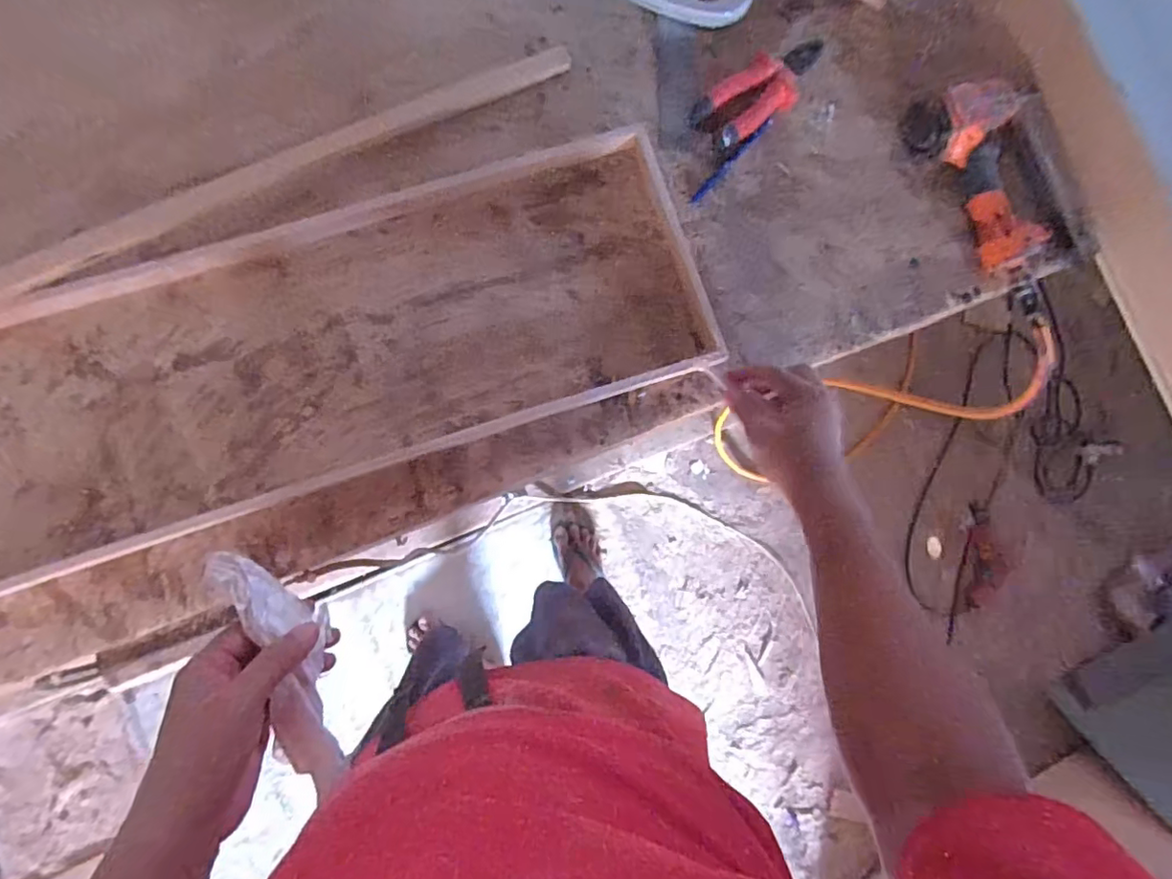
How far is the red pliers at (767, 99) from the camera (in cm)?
60.6
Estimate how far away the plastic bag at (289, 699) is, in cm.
42.2
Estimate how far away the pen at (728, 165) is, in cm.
61.5
